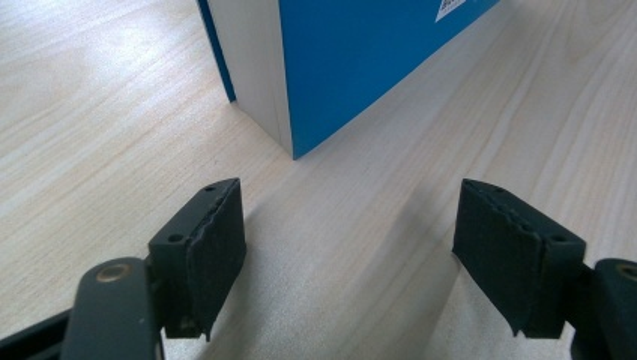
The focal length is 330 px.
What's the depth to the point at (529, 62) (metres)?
0.16 m
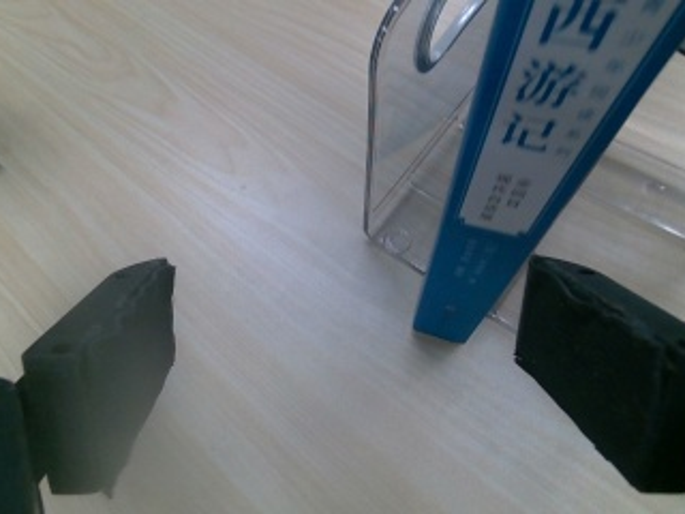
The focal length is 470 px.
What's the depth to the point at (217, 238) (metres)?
0.28 m
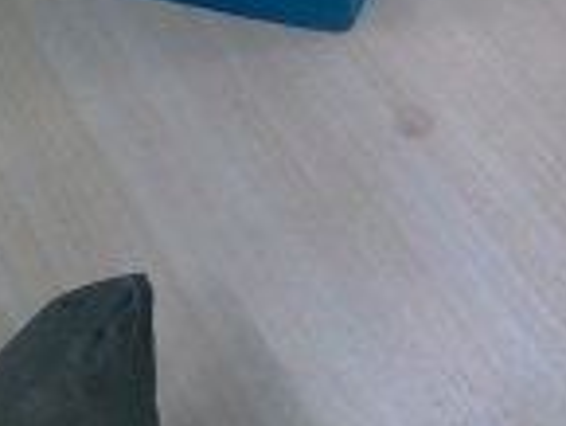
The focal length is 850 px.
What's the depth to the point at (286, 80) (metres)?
0.14 m
